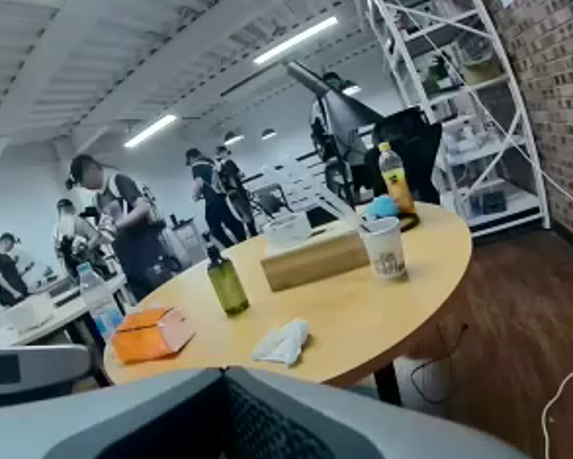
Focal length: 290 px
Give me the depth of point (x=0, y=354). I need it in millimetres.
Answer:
The distance between the camera and point (x=0, y=354) comes out to 127 millimeters.
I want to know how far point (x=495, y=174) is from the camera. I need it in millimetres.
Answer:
Judging by eye, point (x=495, y=174) is 2482 millimeters from the camera.
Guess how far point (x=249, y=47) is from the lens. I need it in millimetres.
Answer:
Relative to the camera, point (x=249, y=47) sits at a depth of 4151 millimeters.
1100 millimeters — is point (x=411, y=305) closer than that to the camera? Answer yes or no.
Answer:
Yes
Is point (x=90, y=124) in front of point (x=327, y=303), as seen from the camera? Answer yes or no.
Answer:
No
